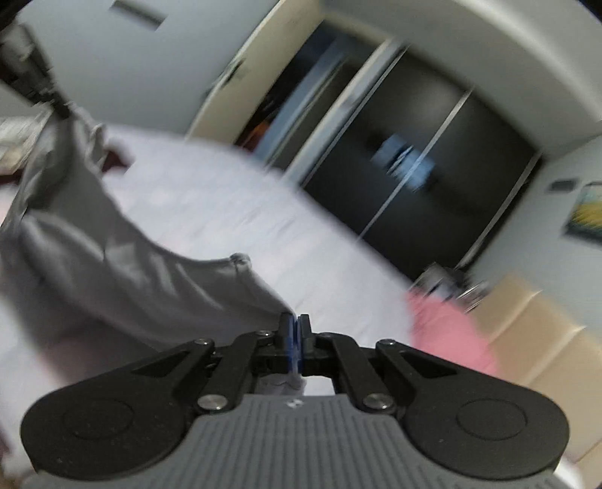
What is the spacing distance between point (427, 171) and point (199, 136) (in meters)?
2.131

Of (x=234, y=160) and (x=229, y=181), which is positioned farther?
(x=234, y=160)

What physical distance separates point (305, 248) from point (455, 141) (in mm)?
2078

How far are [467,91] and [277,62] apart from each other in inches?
75.61

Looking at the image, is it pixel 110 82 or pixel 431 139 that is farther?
pixel 431 139

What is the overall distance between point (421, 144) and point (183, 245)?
7.962 feet

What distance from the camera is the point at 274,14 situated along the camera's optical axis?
172.0 centimetres

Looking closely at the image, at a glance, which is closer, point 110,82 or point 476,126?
point 110,82

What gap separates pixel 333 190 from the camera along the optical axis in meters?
2.686

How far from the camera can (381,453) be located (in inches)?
1.57

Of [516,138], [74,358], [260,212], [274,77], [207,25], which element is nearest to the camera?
[74,358]

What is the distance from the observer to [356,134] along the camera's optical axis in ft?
8.247

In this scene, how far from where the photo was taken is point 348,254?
1452mm

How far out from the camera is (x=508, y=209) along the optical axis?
84.62 inches

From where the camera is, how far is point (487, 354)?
34.05 inches

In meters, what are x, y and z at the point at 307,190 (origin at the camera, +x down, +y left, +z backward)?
(-0.619, -0.099, -2.774)

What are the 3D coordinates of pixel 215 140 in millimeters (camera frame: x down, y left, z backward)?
(-1138, 830, -2603)

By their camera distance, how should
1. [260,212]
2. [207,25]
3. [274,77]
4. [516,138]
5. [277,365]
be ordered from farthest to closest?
[274,77] > [516,138] > [207,25] > [260,212] > [277,365]

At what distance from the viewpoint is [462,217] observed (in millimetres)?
2312

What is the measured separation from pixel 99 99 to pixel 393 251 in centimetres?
272.5

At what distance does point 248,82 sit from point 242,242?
7.094 feet

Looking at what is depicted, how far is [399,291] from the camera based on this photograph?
147.4 cm

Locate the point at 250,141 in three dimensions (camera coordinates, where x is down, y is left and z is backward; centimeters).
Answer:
(-170.4, 72.9, -404.4)
